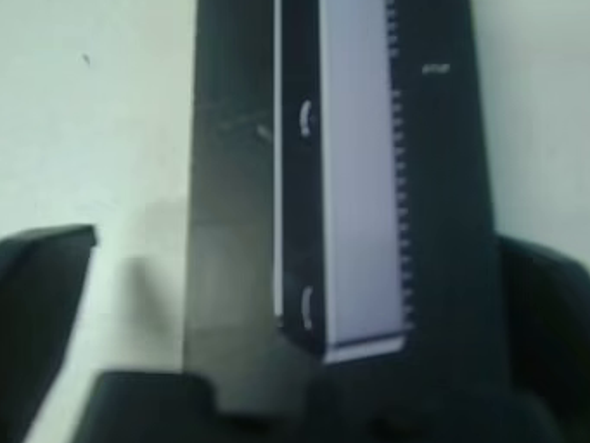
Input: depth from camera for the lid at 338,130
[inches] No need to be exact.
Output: Looks like 4 in.
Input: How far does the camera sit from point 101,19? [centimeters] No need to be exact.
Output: It's about 14 cm away.
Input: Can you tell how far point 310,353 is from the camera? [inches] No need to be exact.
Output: Maybe 3 in.
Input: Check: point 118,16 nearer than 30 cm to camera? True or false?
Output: true
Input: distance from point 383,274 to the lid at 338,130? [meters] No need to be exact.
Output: Roughly 0.03 m.
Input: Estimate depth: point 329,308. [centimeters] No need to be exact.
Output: Roughly 9 cm from the viewpoint.
